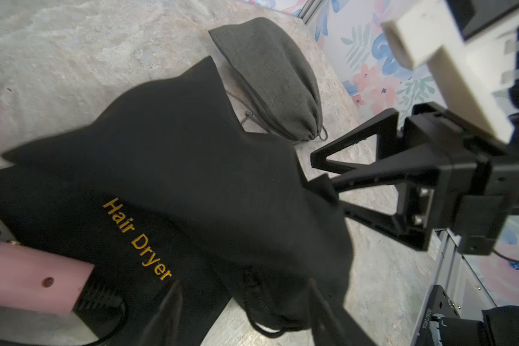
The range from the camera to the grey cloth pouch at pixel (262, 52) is 13 inches.
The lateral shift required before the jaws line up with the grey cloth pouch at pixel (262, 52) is 1 inch right.
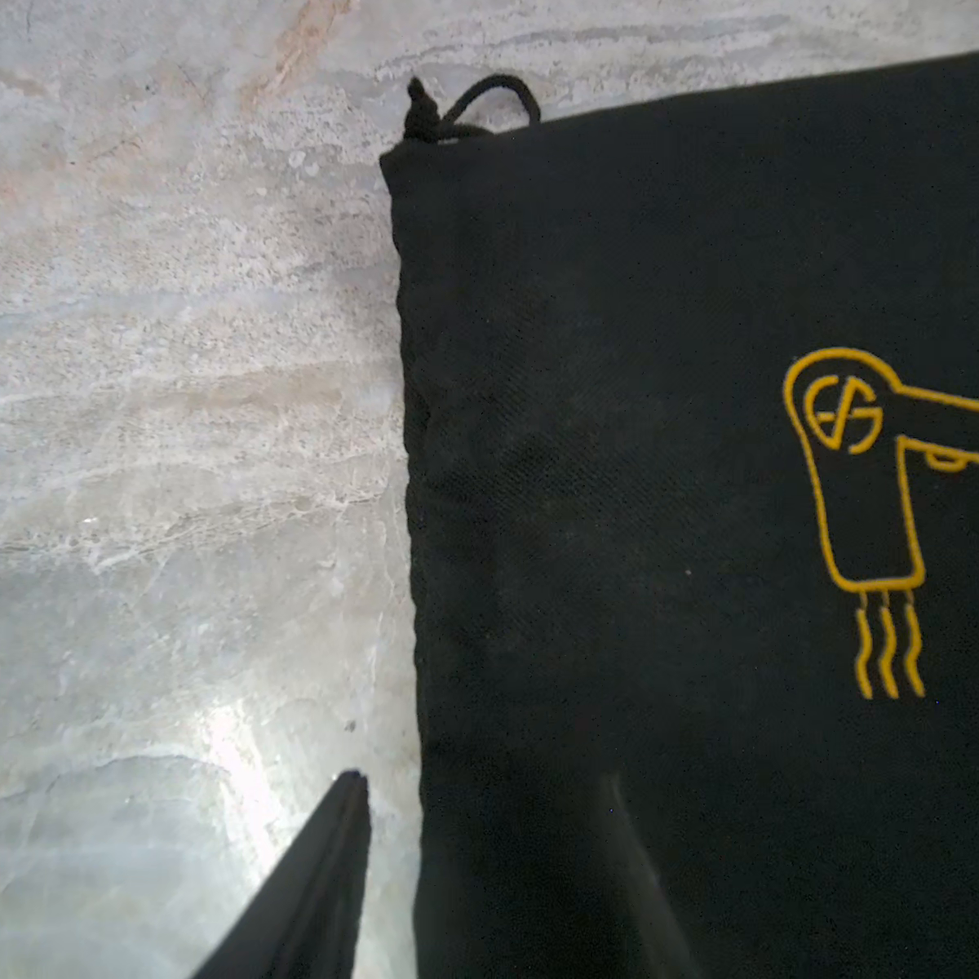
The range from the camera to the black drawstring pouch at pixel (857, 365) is 5 inches.
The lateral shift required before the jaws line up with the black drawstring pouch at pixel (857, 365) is 3 inches right.
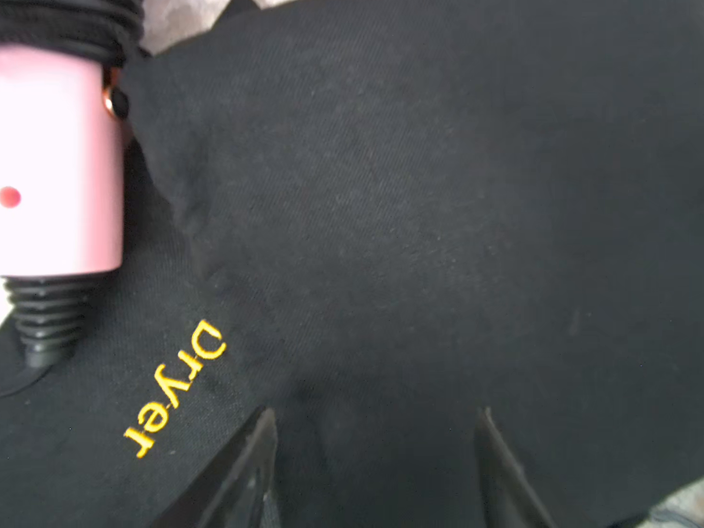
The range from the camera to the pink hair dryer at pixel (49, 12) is 3 inches.
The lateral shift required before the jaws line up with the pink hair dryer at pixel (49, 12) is 4 inches left.
